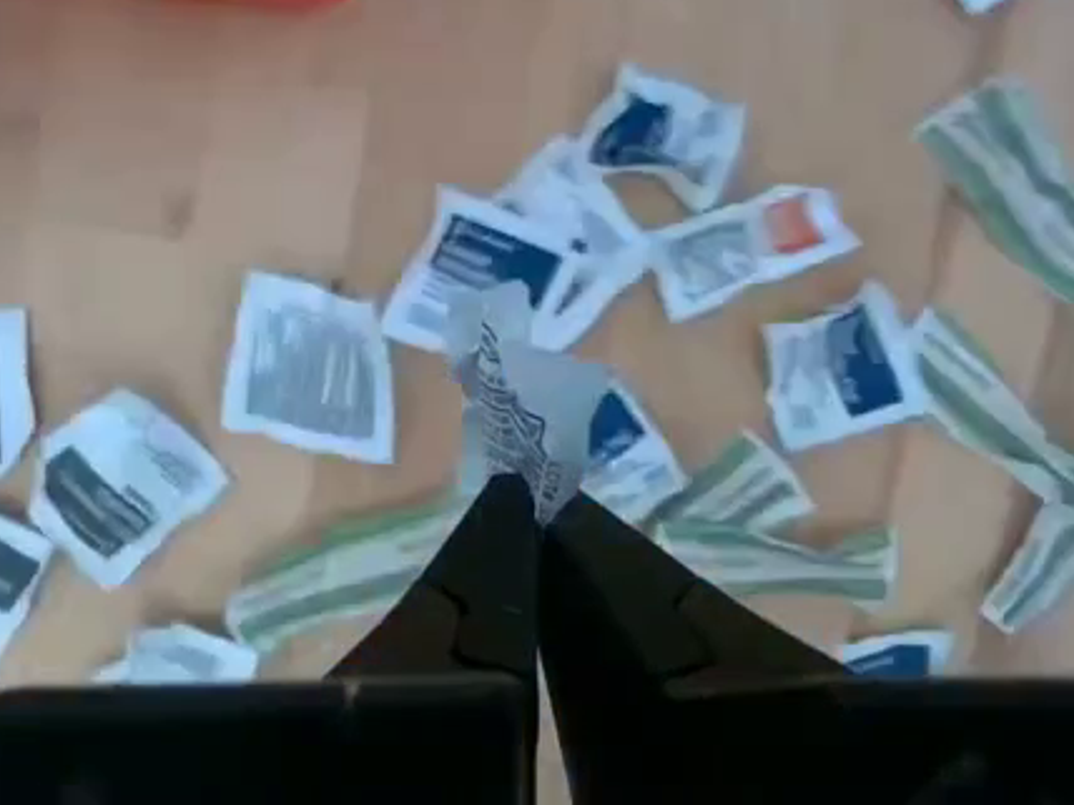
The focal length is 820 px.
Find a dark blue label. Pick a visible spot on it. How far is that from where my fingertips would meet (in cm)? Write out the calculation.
Where the fingertips would meet: at (523, 503), depth ~ 11.0 cm
Dark blue label: at (856, 354), depth ~ 26.0 cm
Forward = object depth - fingertip depth = 26.0 - 11.0 = 15.0 cm
Right of the fingertips ~ 12.1 cm
Down from the fingertips ~ -2.1 cm
Total distance = sqrt(forward**2 + right**2 + down**2) = sqrt(15.0**2 + 12.1**2 + (-2.1)**2) = 19.4 cm
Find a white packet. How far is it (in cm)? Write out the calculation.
Location: (131, 477)
Edges: (52, 540), (177, 427)
Size in pixels = sqrt((177 - 52)**2 + (540 - 427)**2) = 169 px
Real size ~ 5.2 cm
Depth = focal length * real size / size in pixels = 820 * 5.2 / 169 = 25.2 cm
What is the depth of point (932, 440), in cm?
26.7
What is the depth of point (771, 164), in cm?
25.4
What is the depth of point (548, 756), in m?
0.268
